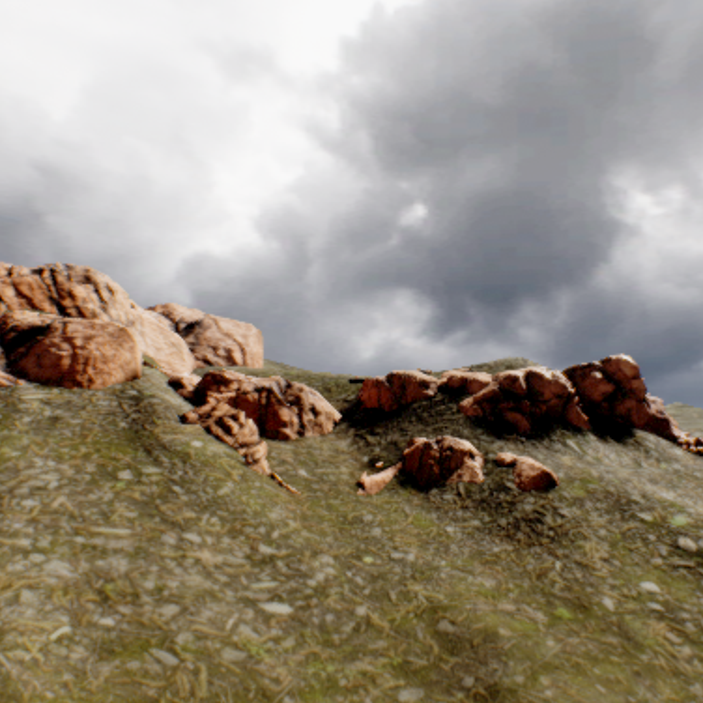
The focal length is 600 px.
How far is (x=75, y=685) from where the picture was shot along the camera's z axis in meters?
24.1

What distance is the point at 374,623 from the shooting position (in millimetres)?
30474

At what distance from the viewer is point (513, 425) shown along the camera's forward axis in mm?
50532

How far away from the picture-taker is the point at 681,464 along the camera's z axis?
166 feet

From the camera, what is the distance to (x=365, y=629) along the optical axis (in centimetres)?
3003

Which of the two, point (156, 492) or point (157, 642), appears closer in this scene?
point (157, 642)

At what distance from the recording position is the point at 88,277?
3044 inches

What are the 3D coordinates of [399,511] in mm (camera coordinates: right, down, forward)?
(3667, 11041, 42342)

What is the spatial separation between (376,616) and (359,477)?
1705 cm

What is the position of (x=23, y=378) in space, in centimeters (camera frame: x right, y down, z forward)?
(-2455, 191, 5091)

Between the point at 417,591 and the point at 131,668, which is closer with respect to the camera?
the point at 131,668

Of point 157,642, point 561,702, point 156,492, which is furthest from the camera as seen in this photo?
point 156,492

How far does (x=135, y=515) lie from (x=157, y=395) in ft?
55.2

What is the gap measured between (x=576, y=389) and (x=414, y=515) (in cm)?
2641

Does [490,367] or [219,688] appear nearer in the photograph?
[219,688]

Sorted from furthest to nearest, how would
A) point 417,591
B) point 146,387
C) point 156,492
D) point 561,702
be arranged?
point 146,387 > point 156,492 > point 417,591 > point 561,702

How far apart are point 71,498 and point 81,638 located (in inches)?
435

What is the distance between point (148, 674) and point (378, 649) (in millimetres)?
9567

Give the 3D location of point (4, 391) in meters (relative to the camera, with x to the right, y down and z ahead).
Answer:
(-24.29, 2.72, 47.92)

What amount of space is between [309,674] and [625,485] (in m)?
28.2

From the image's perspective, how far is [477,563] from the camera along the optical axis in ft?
117

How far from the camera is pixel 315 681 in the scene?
87.3 ft

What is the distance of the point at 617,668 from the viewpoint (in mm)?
27173
